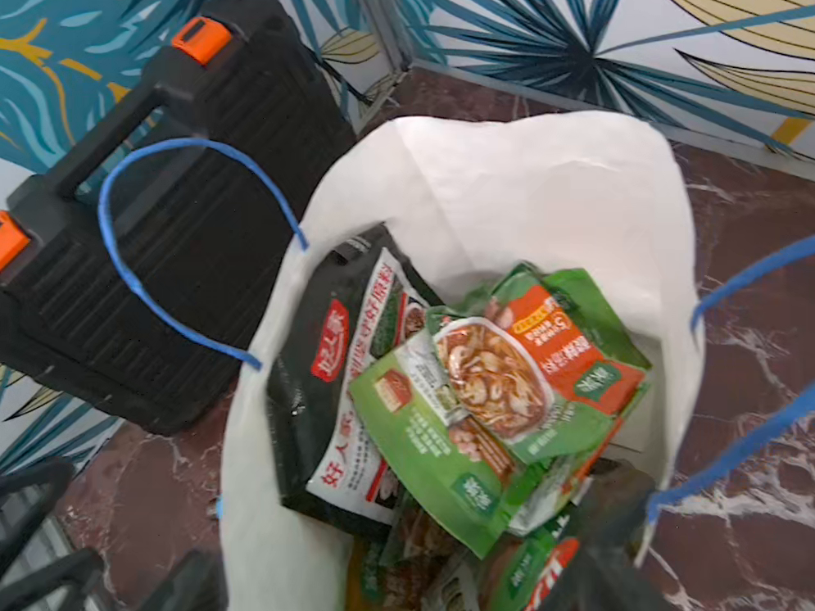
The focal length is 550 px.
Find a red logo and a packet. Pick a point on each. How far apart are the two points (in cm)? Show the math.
Red logo: pixel (333, 336), depth ≈ 33.7 cm
Packet: pixel (366, 298), depth ≈ 36.3 cm
Difference across the image ≈ 2.7 cm
Depth difference = 36.3 - 33.7 = 2.6 cm
Distance = sqrt(difference across the image^2 + depth difference^2) = sqrt(2.7^2 + 2.6^2) = 3.7 cm
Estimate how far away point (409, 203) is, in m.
0.386
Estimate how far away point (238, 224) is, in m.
0.547
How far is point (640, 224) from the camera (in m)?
0.351
